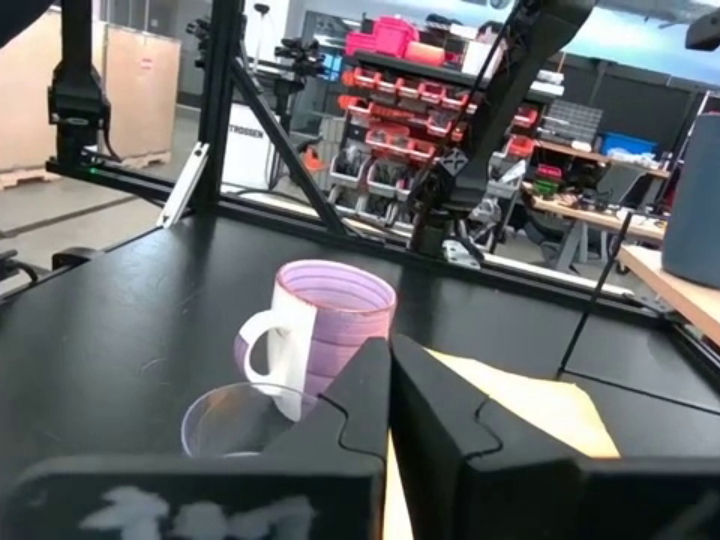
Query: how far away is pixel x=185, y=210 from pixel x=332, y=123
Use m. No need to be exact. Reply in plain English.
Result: From pixel x=332, y=123 to pixel x=185, y=210 it is 2.1 m.
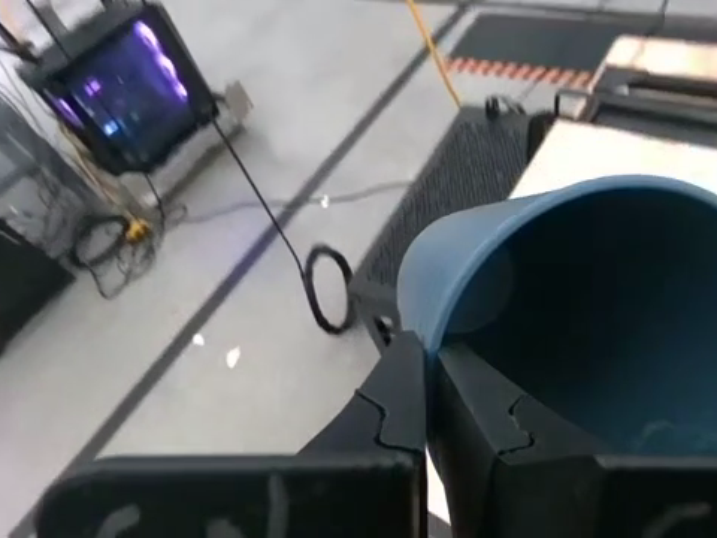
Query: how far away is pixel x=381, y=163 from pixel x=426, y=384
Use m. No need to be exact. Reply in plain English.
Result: From pixel x=426, y=384 to pixel x=381, y=163 it is 2.1 m.
